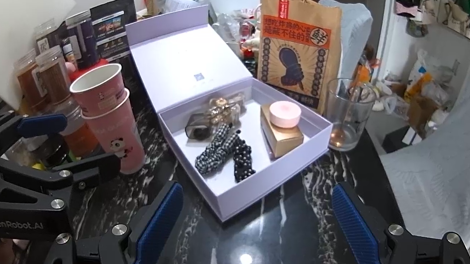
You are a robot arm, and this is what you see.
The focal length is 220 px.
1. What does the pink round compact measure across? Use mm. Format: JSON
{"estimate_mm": 47}
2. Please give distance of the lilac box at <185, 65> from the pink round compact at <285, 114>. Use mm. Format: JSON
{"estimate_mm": 254}
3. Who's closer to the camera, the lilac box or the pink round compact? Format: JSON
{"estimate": "pink round compact"}
